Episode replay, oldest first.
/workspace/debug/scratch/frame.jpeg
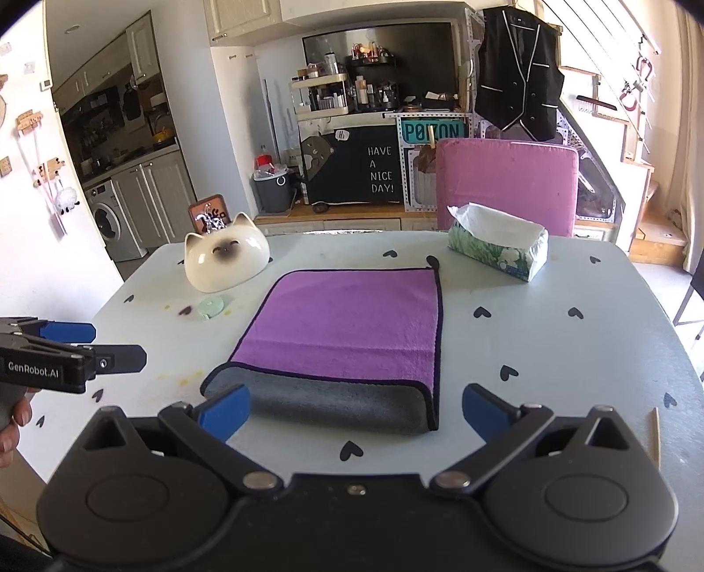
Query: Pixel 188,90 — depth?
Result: Approx. 5.0 feet.
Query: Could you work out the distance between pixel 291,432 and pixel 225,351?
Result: Approx. 0.6 feet.
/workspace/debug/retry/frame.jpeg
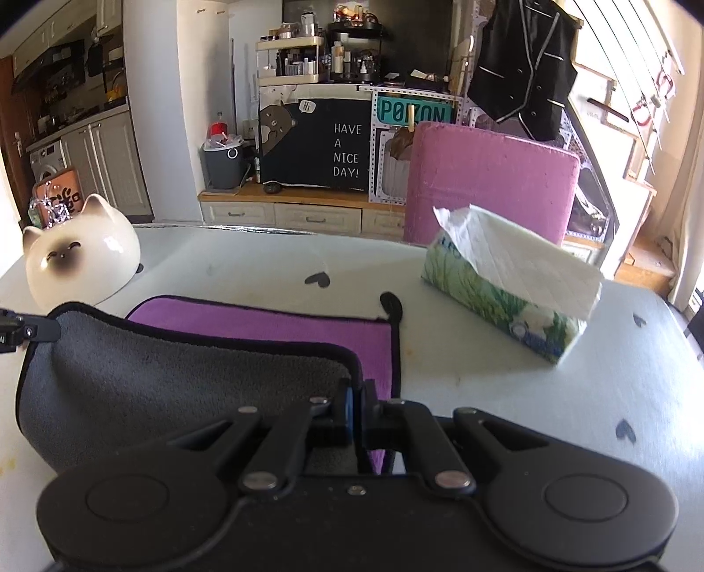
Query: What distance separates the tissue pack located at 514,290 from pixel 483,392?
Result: Approx. 0.3 feet.
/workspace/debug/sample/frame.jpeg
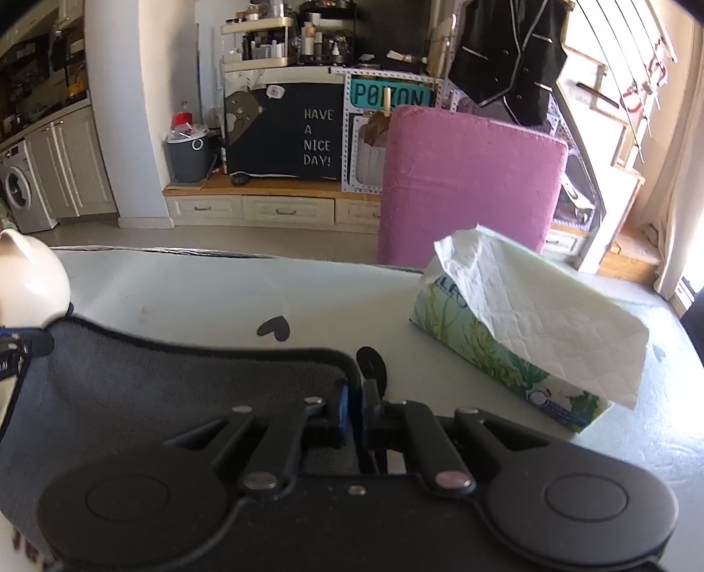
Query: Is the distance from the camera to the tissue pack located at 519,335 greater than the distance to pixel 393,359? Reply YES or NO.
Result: NO.
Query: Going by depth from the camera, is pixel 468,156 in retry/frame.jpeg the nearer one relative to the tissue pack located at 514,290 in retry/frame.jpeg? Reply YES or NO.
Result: NO.
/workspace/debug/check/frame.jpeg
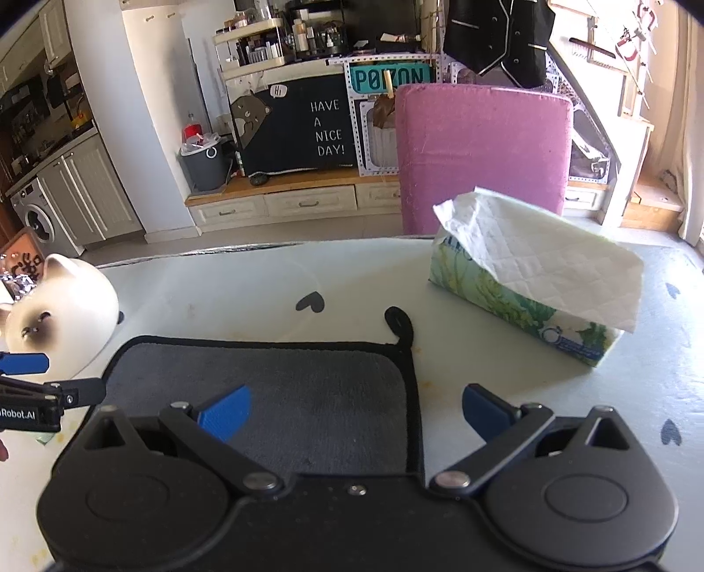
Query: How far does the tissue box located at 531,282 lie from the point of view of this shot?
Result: Approx. 0.7 feet.
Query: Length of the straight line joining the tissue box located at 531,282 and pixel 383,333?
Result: Approx. 0.4 feet.
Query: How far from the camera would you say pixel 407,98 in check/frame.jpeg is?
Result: Approx. 3.3 feet.
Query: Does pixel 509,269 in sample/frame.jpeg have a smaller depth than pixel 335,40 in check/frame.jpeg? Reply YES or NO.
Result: YES.
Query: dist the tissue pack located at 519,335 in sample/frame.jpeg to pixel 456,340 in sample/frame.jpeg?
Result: Approx. 0.2 feet.
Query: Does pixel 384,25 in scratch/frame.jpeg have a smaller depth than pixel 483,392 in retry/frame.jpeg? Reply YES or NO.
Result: NO.
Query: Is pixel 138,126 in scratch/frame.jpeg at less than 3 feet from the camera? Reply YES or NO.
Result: NO.
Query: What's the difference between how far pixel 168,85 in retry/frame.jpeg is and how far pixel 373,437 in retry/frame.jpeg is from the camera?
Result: Approx. 3.7 feet.
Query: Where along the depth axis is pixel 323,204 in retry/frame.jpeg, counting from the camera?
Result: Approx. 5.4 feet.
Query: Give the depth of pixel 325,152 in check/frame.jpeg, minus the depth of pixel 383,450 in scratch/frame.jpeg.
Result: 3.8 feet.
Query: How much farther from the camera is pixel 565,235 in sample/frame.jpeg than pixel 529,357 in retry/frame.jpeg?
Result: 4.2 feet.
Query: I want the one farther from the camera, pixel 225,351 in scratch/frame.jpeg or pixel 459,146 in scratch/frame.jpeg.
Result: Pixel 459,146 in scratch/frame.jpeg.
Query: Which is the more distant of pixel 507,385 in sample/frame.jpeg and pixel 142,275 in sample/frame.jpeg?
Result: Pixel 142,275 in sample/frame.jpeg.
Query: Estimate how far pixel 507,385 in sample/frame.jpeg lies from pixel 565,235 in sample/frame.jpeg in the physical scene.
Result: Approx. 5.8 feet.
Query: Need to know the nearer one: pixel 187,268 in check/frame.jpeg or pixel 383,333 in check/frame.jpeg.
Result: Pixel 383,333 in check/frame.jpeg.
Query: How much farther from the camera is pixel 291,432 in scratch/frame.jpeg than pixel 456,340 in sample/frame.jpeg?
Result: 0.4 feet.
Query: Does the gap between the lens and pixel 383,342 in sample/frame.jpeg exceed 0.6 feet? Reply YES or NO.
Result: YES.
